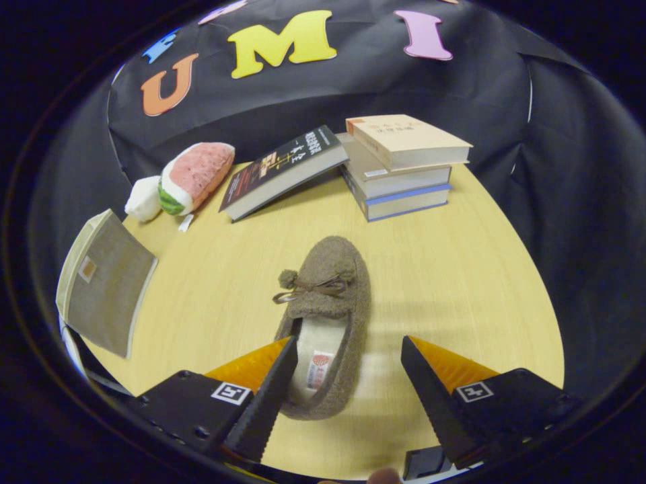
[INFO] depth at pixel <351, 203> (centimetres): 40.2
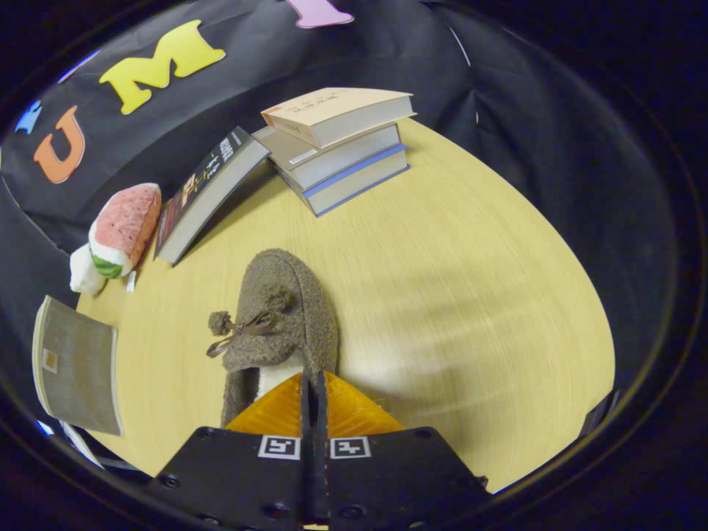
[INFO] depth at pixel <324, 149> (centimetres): 25.2
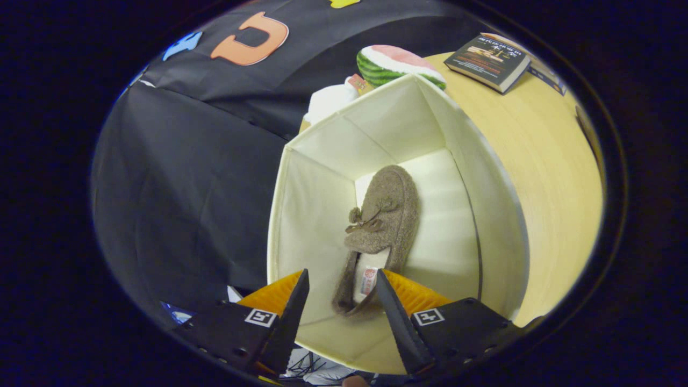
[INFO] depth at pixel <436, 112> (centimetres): 13.4
